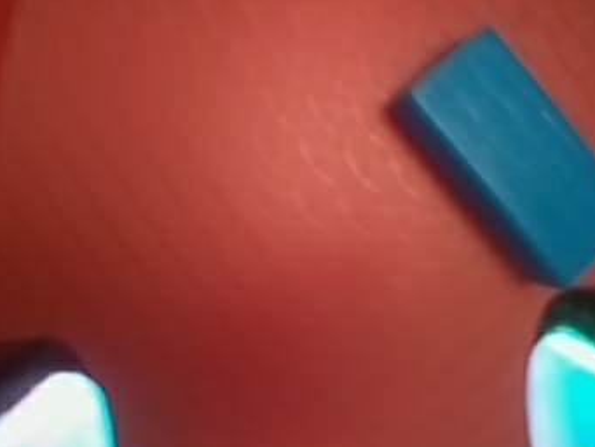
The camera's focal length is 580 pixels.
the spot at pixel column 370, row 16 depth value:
147 millimetres
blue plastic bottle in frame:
False
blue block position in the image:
column 517, row 152
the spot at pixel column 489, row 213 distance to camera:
142 millimetres
